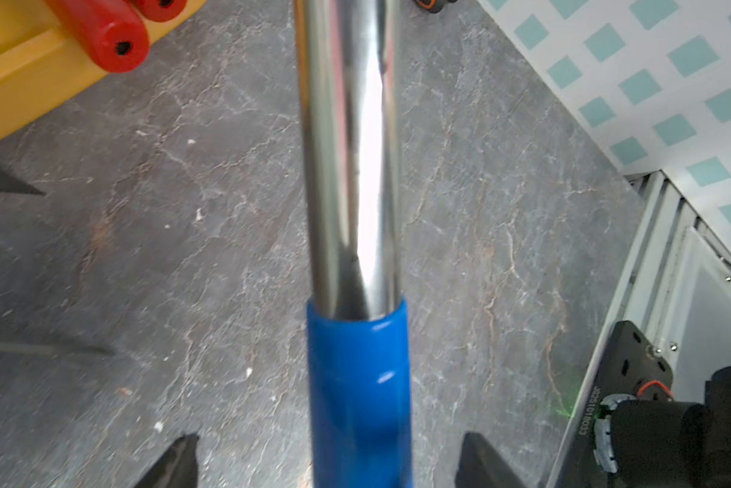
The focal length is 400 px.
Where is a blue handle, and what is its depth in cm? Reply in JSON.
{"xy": [360, 353], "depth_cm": 8.4}
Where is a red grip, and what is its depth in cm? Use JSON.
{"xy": [95, 14], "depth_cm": 15.6}
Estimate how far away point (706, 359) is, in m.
0.406
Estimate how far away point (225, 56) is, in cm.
29.3
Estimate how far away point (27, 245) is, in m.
0.214
